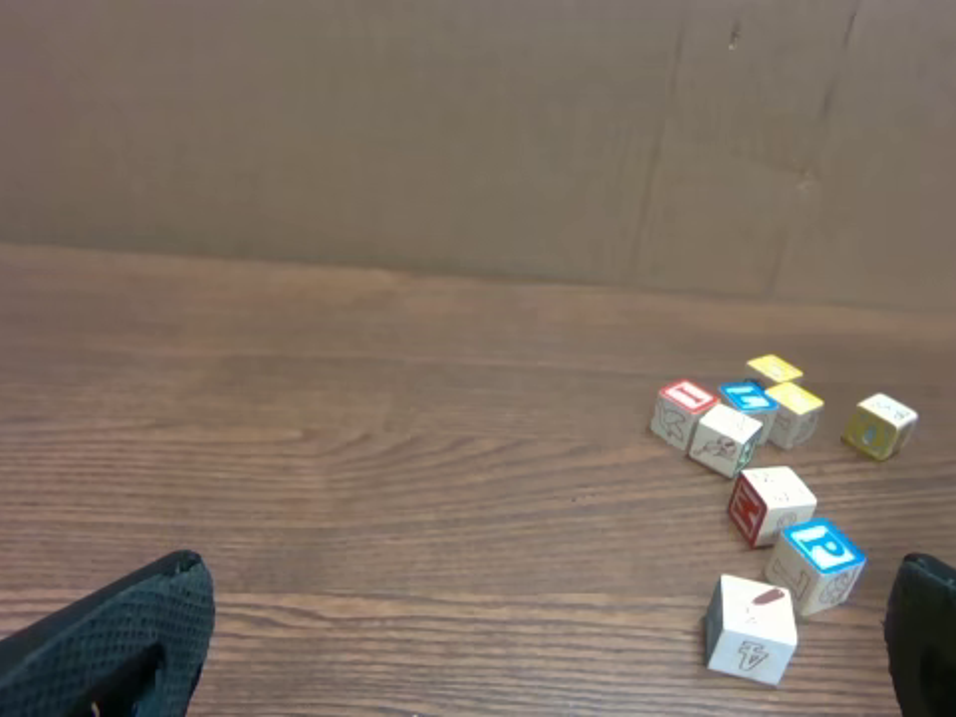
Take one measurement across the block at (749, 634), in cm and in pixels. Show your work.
True span ~ 4.0 cm
Endpoints: (739, 677), (762, 584)
Apparent span = sqrt((762 - 739)**2 + (677 - 584)**2) = 96 px
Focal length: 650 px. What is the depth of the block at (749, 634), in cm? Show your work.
Depth = focal length * true span / apparent span = 650 * 4.0 / 96 = 27.1 cm
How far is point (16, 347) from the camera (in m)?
0.423
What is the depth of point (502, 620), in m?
0.288
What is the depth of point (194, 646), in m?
0.083
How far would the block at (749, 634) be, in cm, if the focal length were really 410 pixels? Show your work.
Depth = focal length * true span / apparent span = 410 * 4.0 / 96 = 17.1 cm
